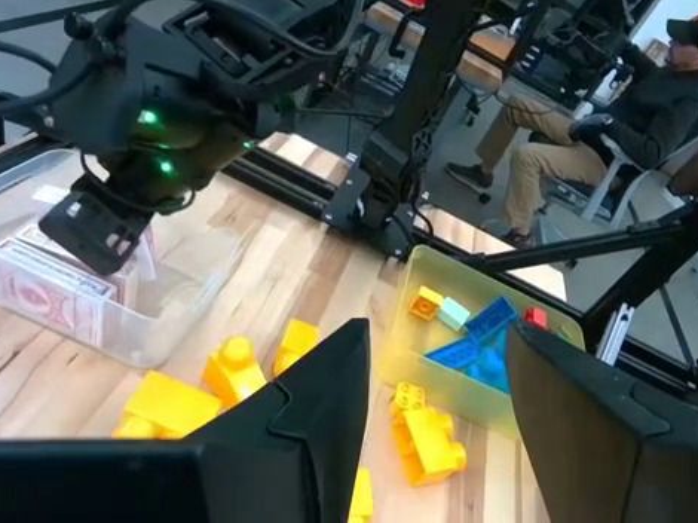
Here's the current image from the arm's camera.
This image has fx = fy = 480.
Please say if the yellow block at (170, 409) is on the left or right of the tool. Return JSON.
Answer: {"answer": "left"}
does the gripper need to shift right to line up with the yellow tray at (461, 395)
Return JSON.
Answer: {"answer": true}
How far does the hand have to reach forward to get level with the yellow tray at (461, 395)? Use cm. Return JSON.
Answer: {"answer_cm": 33.5}
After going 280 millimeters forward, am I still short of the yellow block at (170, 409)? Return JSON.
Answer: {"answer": false}
